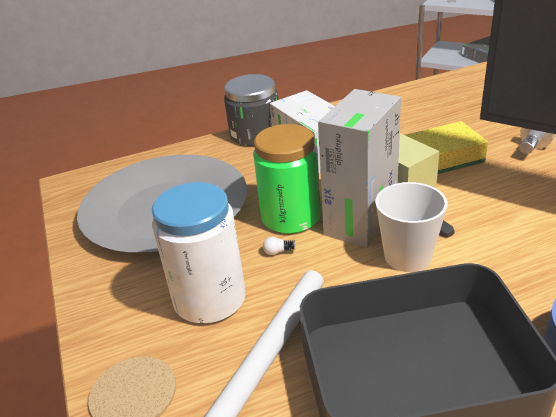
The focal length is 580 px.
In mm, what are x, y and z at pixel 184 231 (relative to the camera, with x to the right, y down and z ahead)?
(-92, 23, 576)

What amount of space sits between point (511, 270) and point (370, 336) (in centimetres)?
19.7

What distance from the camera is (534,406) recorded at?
48.9cm

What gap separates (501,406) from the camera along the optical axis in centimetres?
48.1

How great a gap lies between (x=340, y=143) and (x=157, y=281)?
280mm

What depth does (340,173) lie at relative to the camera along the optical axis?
0.69 metres

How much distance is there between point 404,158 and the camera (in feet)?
2.52

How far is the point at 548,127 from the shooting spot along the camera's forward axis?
68.3 centimetres

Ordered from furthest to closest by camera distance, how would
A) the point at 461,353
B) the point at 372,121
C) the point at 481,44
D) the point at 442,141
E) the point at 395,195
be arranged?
the point at 481,44, the point at 442,141, the point at 395,195, the point at 372,121, the point at 461,353

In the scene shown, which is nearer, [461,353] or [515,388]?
[515,388]

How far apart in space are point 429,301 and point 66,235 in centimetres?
49.8

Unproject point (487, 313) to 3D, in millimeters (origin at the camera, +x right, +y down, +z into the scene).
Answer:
(225, 112, 627)

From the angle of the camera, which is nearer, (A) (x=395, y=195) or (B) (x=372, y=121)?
(B) (x=372, y=121)

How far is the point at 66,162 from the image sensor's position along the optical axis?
2.72 meters

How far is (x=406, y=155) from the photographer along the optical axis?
2.535ft

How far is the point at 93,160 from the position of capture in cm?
271.6

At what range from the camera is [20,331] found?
1.85 metres

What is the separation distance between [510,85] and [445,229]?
188mm

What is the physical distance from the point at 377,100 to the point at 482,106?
13.3 cm

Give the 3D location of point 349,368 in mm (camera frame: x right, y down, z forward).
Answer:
(72, 160, 583)

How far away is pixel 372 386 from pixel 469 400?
90mm

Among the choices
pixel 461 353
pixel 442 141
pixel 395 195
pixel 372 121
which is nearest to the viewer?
pixel 461 353

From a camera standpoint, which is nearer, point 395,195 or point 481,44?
point 395,195
